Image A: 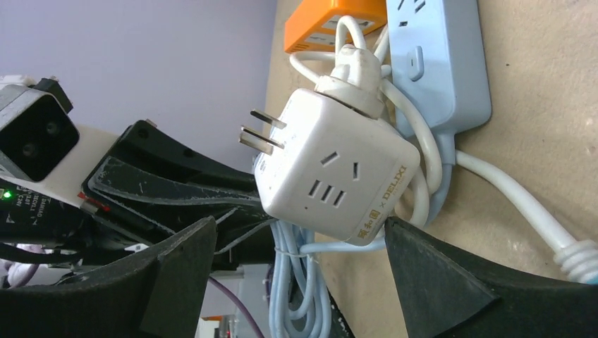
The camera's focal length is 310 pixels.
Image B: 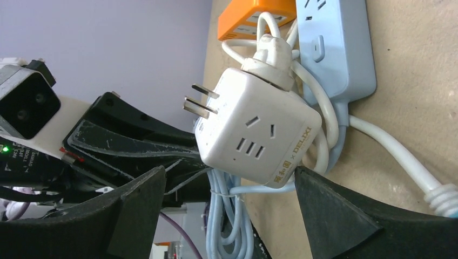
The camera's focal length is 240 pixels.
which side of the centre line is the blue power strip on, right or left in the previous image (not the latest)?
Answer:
Right.
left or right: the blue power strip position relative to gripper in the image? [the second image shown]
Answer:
Right.
